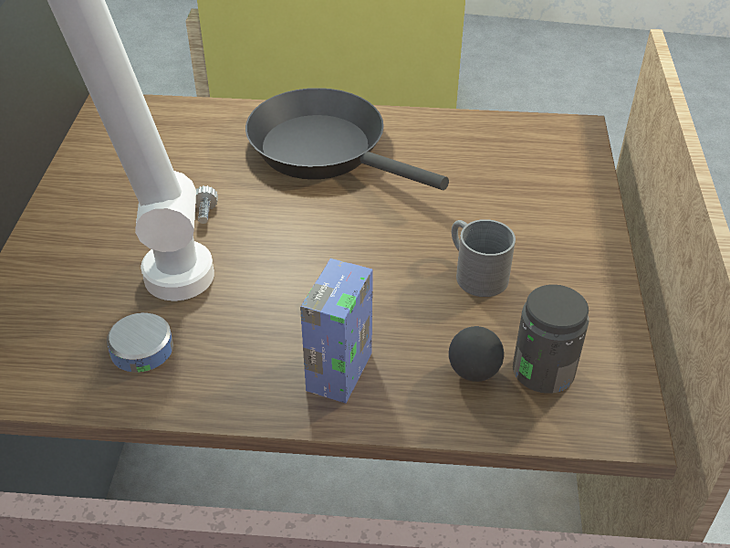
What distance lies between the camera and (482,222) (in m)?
1.301

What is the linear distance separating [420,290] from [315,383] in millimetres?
244

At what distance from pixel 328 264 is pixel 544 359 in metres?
0.297

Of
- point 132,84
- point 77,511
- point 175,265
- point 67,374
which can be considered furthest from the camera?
point 175,265

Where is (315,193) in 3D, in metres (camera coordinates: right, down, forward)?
(-0.083, -0.134, 1.477)

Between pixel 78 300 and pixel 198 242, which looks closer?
pixel 78 300

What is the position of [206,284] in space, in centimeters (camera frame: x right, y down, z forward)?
(-23.2, 1.5, 130.2)

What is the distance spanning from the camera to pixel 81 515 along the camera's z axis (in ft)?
2.110

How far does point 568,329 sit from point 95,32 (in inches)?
25.95

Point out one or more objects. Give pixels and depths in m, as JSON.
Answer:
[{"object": "bolt", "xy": [205, 202], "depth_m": 1.417}, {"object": "box", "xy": [337, 329], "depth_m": 1.065}]

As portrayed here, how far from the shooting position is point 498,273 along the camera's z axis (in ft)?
4.175

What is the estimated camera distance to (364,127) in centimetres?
159.7

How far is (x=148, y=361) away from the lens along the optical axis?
1180 millimetres

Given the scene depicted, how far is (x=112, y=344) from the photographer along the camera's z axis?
1184mm

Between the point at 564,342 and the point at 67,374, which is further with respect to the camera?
the point at 67,374

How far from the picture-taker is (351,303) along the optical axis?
1067 mm

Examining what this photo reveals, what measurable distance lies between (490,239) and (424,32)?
4.529ft

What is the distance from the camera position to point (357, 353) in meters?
1.146
